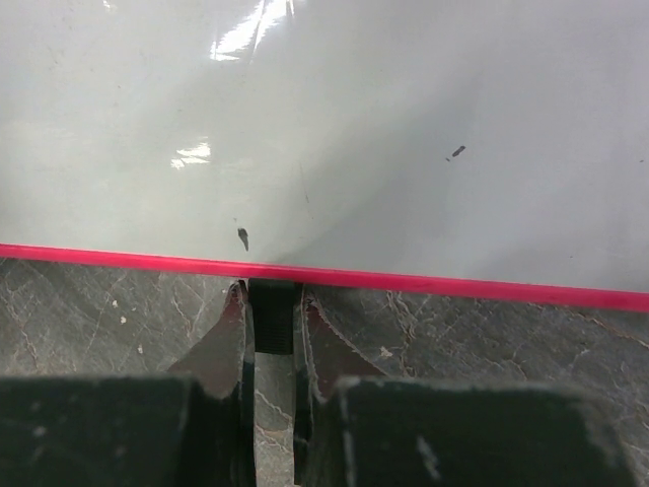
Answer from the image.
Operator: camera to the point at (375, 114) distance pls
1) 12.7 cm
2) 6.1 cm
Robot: 1)
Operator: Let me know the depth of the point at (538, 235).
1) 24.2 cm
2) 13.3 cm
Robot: 2)
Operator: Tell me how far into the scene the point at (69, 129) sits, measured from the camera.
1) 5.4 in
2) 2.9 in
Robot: 1)
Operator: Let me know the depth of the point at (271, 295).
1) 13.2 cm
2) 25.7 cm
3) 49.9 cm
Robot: 1)
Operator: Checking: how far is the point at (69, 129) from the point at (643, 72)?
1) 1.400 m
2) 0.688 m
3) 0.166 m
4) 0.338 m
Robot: 3)
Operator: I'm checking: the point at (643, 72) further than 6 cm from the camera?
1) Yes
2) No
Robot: 1)
